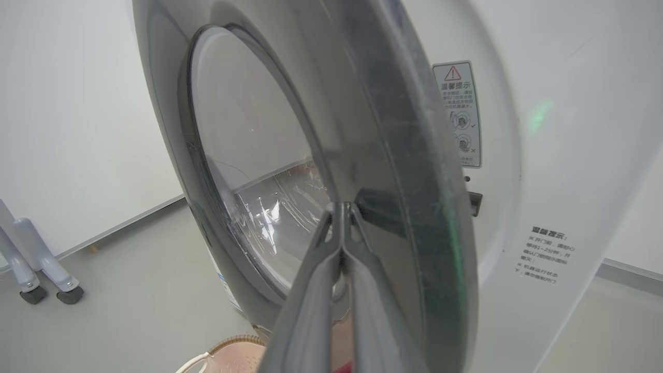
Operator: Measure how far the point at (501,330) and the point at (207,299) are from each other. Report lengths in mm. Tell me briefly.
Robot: I'd say 672 millimeters.
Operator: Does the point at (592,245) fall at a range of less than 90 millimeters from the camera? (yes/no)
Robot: no
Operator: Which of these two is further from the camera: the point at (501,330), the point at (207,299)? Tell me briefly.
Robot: The point at (207,299) is deeper.
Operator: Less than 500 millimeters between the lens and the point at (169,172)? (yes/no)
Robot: no
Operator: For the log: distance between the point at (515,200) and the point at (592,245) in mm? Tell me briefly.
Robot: Around 48 millimeters.
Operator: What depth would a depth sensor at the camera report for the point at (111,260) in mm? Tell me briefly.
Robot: I'd say 787 millimeters.
